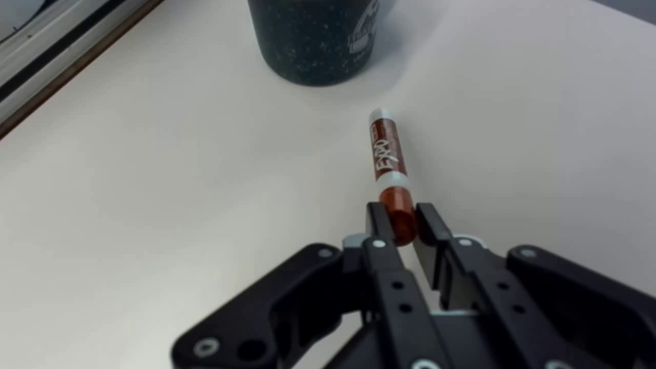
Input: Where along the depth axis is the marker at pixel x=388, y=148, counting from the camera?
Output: 7.9 inches
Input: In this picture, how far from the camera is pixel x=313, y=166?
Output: 10.6 inches
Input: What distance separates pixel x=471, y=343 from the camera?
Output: 3.4 inches
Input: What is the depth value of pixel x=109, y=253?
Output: 9.6 inches
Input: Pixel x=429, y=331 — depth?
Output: 3.1 inches
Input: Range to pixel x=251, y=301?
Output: 3.8 inches
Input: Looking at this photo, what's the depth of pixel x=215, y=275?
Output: 9.3 inches
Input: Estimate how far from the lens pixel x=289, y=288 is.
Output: 4.0 inches
